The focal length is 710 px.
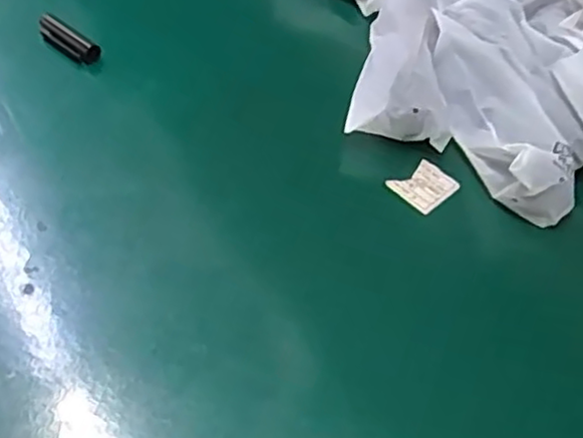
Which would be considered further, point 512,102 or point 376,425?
point 376,425

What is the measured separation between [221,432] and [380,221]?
17.20 inches

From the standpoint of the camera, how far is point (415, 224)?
60.5 cm

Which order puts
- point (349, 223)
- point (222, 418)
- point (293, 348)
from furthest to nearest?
1. point (222, 418)
2. point (293, 348)
3. point (349, 223)

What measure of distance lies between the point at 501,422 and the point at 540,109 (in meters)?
0.44

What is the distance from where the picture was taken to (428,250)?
2.051 ft

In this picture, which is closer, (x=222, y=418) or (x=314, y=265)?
(x=314, y=265)

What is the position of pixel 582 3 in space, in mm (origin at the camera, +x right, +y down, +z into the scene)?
(144, -107, 345)

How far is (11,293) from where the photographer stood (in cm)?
95.4

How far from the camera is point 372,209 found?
0.61 m

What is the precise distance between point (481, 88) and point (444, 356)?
40.4cm

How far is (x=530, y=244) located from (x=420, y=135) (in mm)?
254

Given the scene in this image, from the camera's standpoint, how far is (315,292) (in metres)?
0.77

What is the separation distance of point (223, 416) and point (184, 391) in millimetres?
62

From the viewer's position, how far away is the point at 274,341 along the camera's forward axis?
0.84m

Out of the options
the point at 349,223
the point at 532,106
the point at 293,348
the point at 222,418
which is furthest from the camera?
the point at 222,418

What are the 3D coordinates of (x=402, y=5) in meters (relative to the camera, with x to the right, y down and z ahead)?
(0.058, -0.112, 0.367)

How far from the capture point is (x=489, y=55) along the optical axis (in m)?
0.36

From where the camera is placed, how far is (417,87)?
341mm

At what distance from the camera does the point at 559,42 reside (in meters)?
0.34

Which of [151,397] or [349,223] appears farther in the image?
[151,397]

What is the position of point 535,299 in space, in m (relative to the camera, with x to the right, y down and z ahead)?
(0.205, 0.068, 0.594)

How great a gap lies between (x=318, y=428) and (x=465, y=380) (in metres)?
0.21
